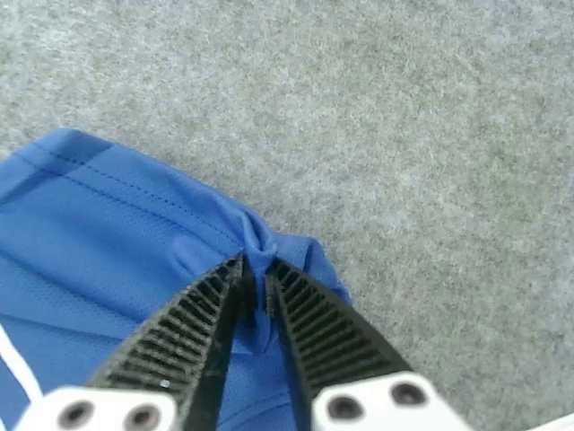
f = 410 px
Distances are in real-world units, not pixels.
The spot at pixel [135, 232] and the spot at pixel [240, 74] sit about 8 cm from each other.
Taking depth into account, the spot at pixel [309, 372] and the blue shirt near [108, 233] are 9 cm apart.
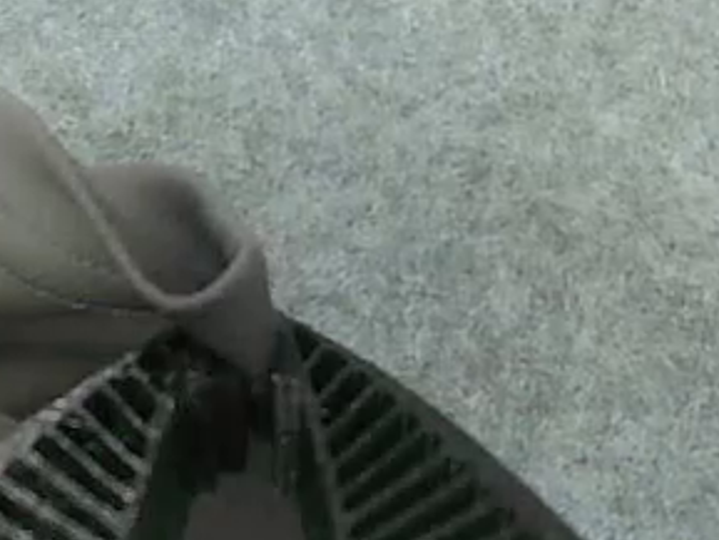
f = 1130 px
The spot at pixel [359, 185] and the spot at pixel [339, 13] sit about 4 cm from each other.
Taking depth into account, the spot at pixel [38, 252] and the spot at pixel [463, 513] are 10 cm apart.
